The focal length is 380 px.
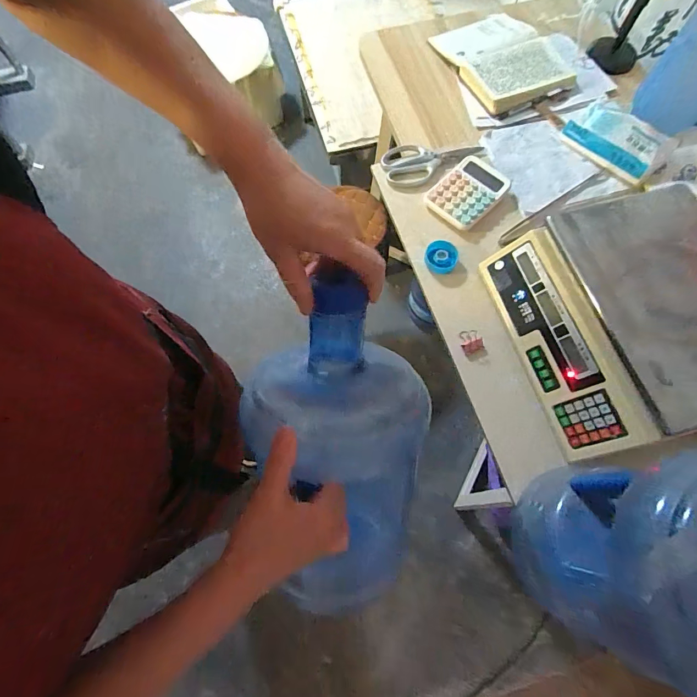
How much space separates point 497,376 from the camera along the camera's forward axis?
601 mm

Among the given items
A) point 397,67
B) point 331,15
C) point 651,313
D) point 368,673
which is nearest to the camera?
point 651,313

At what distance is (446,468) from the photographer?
1293 mm

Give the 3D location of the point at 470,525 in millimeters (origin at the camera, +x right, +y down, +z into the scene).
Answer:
(380, 553, 1183)

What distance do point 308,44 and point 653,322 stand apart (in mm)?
1652

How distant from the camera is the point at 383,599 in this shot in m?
1.21

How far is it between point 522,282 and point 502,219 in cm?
17.6

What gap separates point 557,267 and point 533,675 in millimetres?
1109

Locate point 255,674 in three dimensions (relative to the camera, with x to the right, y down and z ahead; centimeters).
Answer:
(-27.2, 95.0, 110.6)

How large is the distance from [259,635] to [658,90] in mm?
1704

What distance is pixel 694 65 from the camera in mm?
682

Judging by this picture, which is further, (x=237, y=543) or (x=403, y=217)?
(x=403, y=217)

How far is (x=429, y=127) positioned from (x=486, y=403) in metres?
0.64

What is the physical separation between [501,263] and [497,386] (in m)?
0.20

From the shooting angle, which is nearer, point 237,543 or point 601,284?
point 237,543

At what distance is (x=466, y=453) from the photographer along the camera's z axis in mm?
1286

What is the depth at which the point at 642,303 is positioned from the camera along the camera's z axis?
1.714 ft

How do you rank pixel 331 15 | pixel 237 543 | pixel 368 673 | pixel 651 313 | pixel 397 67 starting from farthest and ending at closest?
1. pixel 331 15
2. pixel 368 673
3. pixel 397 67
4. pixel 651 313
5. pixel 237 543

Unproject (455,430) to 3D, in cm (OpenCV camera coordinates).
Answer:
(37.9, 29.0, 133.9)

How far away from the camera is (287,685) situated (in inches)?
42.79

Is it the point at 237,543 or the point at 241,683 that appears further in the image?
the point at 241,683

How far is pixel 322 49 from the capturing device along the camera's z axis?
4.832 feet

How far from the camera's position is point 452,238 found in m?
0.69
